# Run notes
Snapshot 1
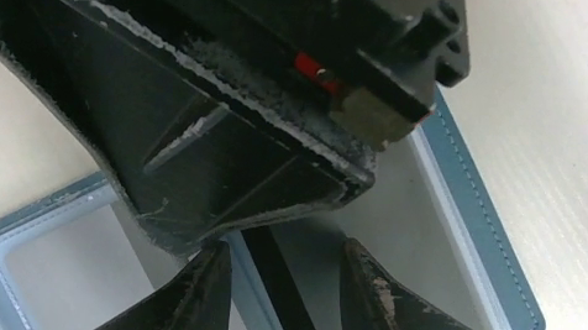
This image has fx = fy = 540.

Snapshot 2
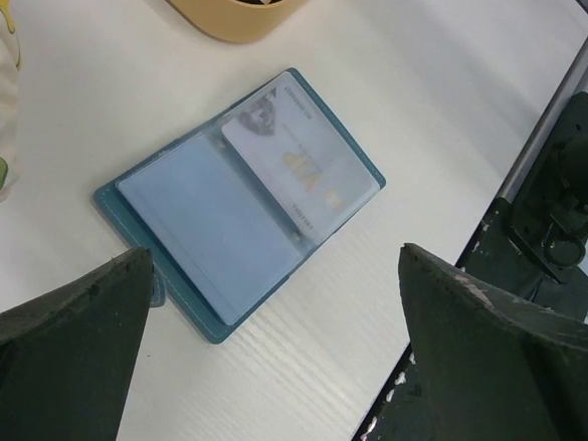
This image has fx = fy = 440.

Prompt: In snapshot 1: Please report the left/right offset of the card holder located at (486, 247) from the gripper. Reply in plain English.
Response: It's 2.3 in right.

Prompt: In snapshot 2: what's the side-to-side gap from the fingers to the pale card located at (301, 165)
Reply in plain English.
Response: For the pale card located at (301, 165): 0.6 in right.

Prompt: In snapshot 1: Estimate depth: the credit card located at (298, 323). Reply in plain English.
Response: The camera is 6.1 in from the credit card located at (298, 323).

